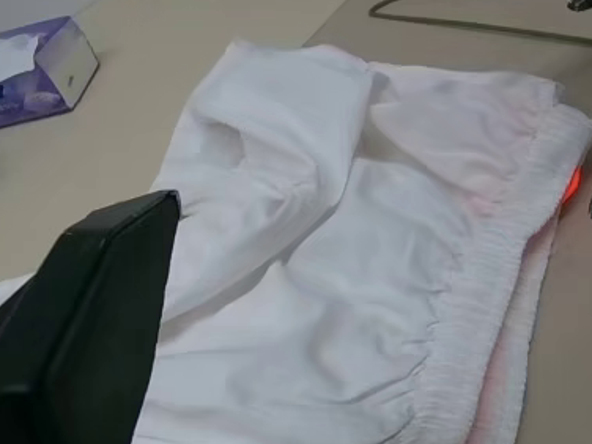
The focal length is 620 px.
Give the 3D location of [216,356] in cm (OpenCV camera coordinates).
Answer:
(-3.8, 6.3, 29.9)

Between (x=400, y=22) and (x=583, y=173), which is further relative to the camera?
(x=400, y=22)

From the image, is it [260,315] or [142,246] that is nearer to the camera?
[142,246]

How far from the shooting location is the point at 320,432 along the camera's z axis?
0.256m

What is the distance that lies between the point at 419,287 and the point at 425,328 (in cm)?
2.5

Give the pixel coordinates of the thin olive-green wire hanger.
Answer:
(537,18)

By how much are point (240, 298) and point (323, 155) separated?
4.19 inches

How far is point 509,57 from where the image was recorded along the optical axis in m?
0.425

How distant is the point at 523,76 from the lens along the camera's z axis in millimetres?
363

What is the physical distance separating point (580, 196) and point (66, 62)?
0.481 metres

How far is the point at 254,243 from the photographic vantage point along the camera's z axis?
344 millimetres

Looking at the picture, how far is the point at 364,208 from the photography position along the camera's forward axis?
1.128 feet

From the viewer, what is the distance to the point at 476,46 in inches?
17.66

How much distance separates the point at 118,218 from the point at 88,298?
0.059 ft

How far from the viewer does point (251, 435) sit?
0.264m

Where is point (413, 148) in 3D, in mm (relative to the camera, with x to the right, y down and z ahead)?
(69, -44, 362)

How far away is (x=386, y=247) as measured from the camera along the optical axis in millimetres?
322

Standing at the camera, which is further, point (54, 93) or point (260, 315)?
point (54, 93)
